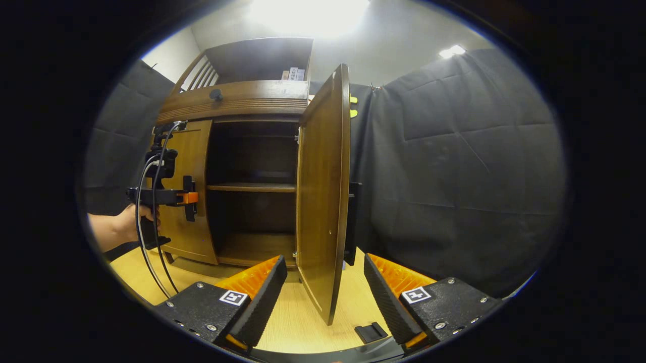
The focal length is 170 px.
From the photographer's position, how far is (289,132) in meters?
0.55

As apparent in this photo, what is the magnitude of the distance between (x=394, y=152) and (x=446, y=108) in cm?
40.8

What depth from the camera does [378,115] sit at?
1000 mm

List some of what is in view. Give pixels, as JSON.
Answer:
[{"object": "small dark clip", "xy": [371, 333]}, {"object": "wooden table", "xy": [298, 322]}]

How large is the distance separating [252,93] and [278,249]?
0.60 meters

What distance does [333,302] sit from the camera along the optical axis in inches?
7.16

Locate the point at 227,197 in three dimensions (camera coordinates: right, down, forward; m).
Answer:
(-0.447, 0.067, 0.650)

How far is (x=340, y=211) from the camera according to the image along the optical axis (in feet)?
0.54

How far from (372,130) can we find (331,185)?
1.03 m

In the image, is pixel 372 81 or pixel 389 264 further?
pixel 372 81

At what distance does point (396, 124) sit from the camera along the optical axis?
0.83m

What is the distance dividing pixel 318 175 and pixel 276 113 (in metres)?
0.28

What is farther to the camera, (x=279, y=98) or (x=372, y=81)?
(x=372, y=81)

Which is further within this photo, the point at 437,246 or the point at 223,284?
the point at 437,246

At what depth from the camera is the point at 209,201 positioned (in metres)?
0.39

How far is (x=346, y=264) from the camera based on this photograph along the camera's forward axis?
602 millimetres

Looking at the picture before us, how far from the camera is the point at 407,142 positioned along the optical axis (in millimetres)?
744

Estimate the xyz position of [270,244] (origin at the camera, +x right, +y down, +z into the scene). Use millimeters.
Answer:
(-215, 265, 575)
